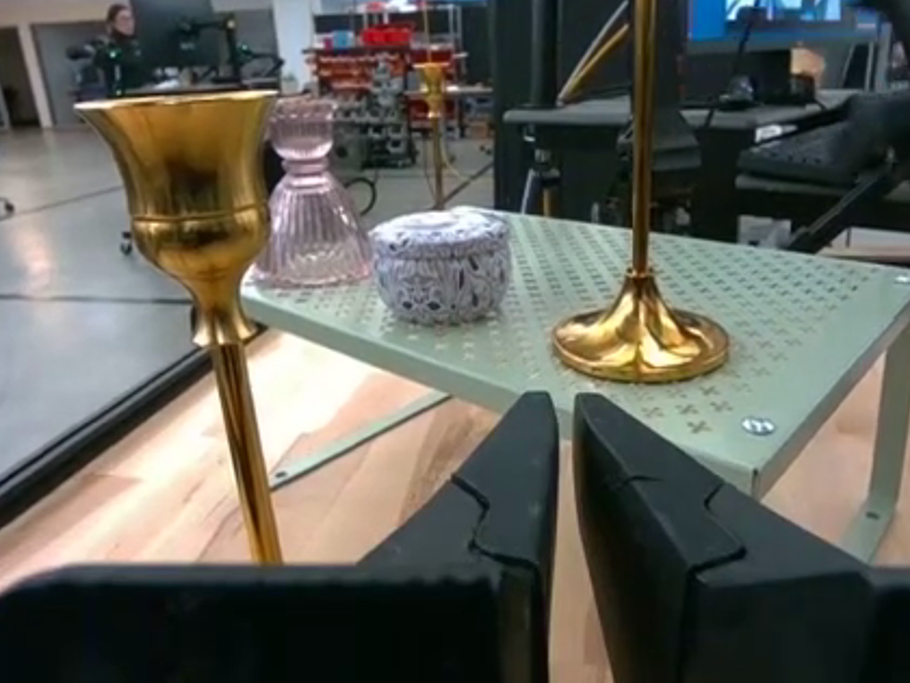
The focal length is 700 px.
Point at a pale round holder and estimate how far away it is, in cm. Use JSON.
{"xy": [445, 261], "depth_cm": 30.2}
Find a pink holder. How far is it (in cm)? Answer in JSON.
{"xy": [302, 209], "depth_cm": 36.7}
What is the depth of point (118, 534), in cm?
40.3
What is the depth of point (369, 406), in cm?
51.5
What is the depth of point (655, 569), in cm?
6.8
